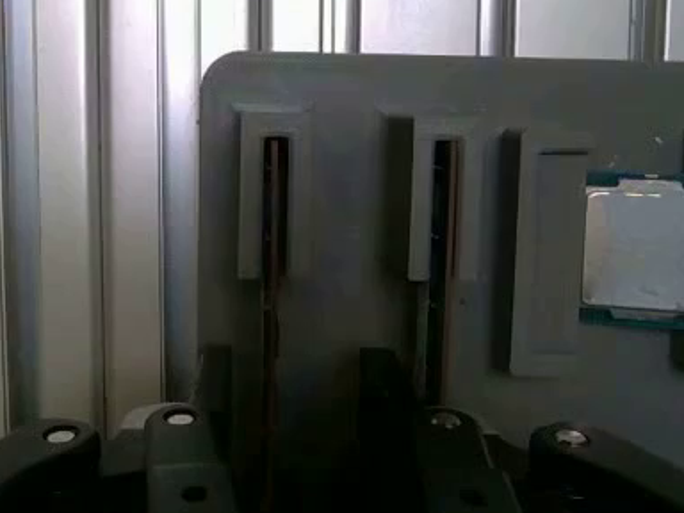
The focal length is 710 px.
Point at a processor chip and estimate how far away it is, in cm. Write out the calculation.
Pixel: (659, 244)
Edges: (655, 326), (663, 177)
Apparent size = sqrt((663 - 655)**2 + (326 - 177)**2) = 149 px
Physical size ~ 3.6 cm
Depth = focal length * physical size / apparent size = 710 * 3.6 / 149 = 17.2 cm
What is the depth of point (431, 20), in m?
0.17
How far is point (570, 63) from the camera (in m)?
0.17
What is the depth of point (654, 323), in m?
0.17
